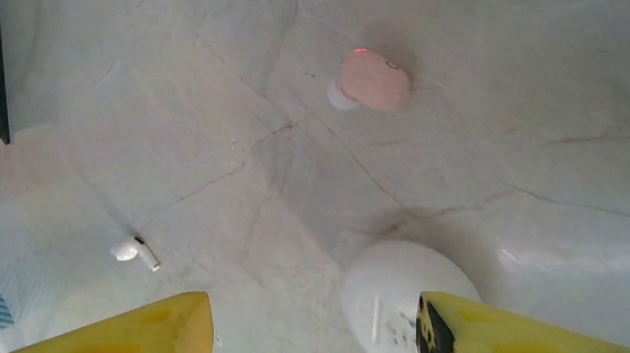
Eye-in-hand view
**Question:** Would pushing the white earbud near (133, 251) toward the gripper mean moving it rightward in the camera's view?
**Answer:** Yes

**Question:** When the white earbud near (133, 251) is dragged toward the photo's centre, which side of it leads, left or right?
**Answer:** Right

